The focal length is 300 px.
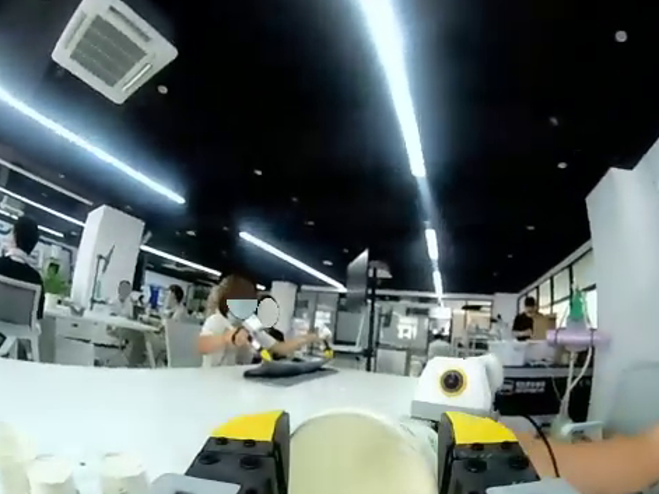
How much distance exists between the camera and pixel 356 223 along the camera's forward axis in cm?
425.4

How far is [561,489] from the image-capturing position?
3.7cm

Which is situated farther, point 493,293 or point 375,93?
point 493,293

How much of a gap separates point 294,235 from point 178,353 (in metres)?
3.577

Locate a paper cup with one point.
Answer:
(357,483)

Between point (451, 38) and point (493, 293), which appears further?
point (493, 293)

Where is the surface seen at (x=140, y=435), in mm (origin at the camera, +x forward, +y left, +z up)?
(371, 356, -315)

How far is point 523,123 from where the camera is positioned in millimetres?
1911

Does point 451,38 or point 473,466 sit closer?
point 473,466

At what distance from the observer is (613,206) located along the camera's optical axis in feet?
5.604

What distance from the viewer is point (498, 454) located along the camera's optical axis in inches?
2.47

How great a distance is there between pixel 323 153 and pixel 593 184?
292.2 centimetres

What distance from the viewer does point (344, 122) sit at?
2462 mm

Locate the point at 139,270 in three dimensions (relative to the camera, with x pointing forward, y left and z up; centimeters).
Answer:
(482.9, 366.3, -33.3)

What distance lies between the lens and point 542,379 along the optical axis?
80.56 inches

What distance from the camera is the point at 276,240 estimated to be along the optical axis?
517.3cm

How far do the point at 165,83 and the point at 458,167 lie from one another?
2.883 metres

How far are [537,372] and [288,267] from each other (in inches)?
179.94
